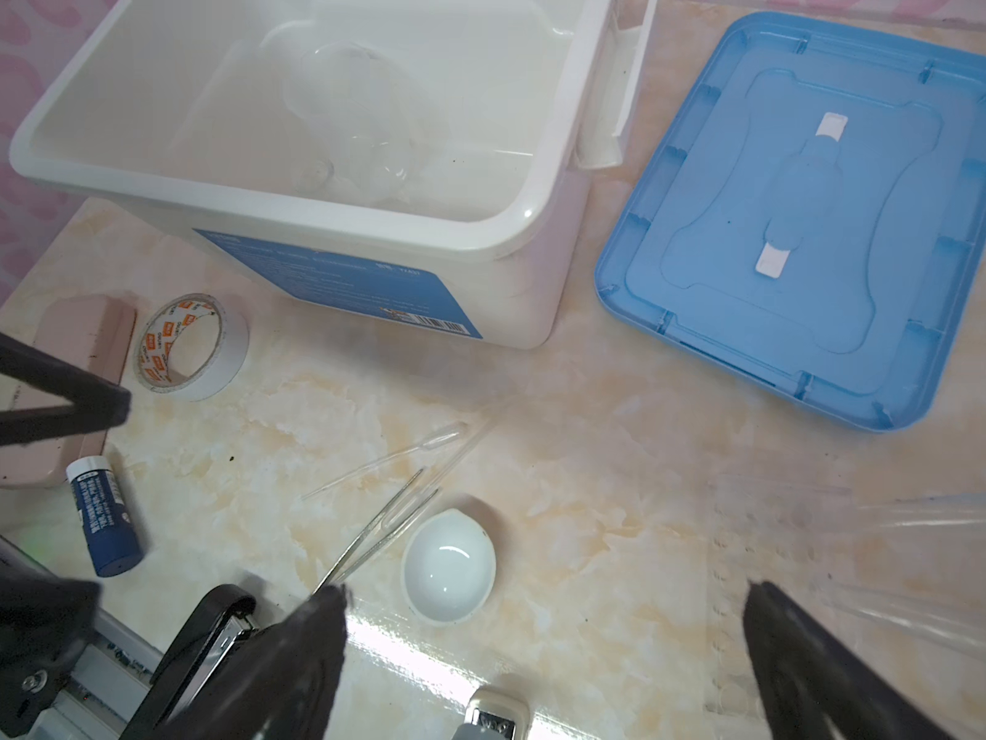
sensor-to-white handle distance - 19 centimetres
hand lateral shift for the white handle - Right: 3 centimetres
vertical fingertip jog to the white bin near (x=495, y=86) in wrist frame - Up: 13 centimetres
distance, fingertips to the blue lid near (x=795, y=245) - 34 centimetres
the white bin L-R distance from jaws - Left: 4 centimetres
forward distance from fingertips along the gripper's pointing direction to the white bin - 36 centimetres
